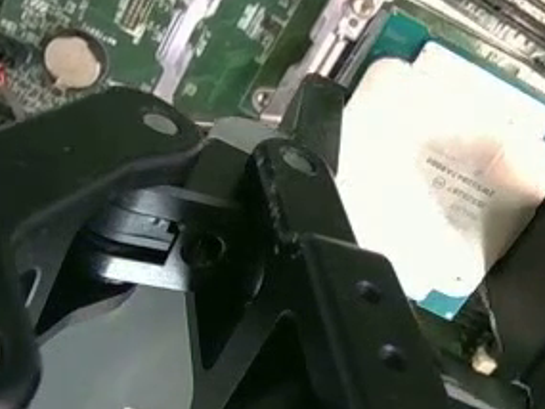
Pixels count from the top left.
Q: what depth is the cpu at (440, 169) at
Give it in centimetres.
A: 14.0 centimetres.
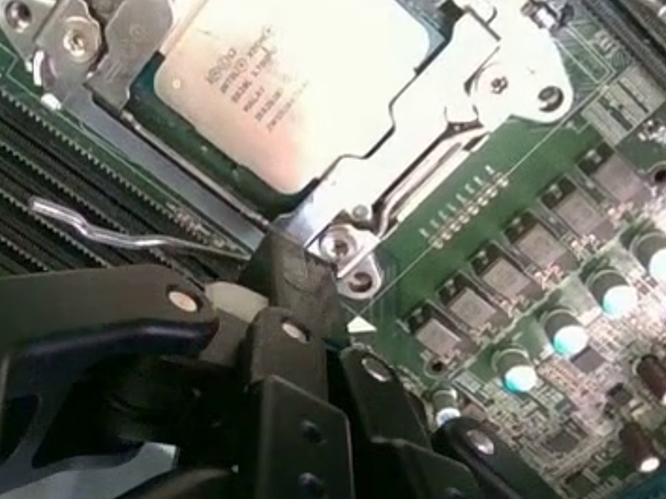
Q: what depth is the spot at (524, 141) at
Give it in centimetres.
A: 16.9 centimetres.
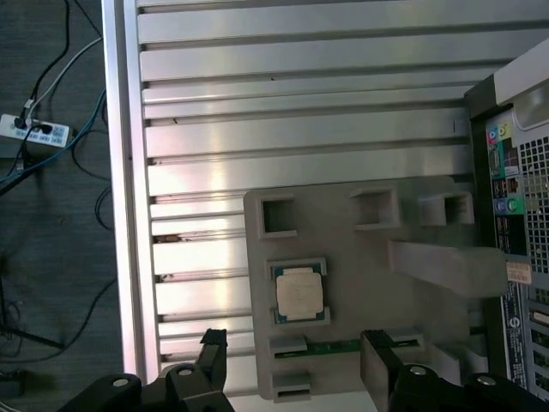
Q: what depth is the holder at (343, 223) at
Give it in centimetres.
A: 34.0 centimetres.
